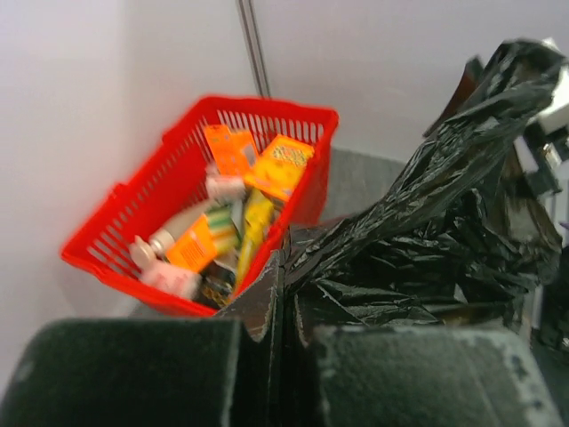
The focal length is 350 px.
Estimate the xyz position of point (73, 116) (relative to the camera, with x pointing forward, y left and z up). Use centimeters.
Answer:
(54.3, 34.1, 15.5)

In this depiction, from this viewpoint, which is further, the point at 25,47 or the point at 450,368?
the point at 25,47

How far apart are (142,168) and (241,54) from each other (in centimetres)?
40.9

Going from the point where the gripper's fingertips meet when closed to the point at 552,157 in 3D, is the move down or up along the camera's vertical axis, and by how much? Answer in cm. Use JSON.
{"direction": "up", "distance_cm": 6.3}

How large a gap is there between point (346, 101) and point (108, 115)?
1.812ft

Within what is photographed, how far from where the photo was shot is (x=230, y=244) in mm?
637

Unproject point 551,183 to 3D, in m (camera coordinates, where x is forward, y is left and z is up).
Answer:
(0.259, -0.197, 0.023)

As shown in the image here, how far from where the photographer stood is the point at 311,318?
0.257 ft

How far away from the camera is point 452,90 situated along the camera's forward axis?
742 mm

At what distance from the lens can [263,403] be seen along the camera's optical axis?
62mm

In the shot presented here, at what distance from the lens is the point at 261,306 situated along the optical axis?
0.286 feet

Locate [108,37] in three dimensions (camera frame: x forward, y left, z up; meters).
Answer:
(0.559, 0.295, 0.287)

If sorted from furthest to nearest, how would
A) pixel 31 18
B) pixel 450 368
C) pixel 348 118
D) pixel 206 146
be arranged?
pixel 348 118 > pixel 206 146 > pixel 31 18 > pixel 450 368

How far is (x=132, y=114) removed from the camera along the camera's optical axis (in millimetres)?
636

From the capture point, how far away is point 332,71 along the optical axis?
0.838 m

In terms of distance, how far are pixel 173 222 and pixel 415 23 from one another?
61.5cm

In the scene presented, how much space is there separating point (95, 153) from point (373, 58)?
59.9 centimetres

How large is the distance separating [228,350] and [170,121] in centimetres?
75.6

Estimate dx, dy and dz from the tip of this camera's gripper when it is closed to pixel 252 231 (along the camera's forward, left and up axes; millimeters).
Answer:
(328, 50, -4)

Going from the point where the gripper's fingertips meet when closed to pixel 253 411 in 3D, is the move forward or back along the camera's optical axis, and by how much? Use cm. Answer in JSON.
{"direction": "back", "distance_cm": 9.1}

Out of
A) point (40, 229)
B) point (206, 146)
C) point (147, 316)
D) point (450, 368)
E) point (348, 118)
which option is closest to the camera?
point (450, 368)

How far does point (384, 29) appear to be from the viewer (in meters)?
0.713

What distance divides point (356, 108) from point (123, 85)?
21.34 inches

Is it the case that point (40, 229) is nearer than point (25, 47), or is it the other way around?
point (25, 47)

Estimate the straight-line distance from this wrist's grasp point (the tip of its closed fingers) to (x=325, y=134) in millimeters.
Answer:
497

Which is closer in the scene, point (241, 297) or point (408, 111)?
point (241, 297)

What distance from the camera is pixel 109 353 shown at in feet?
0.105
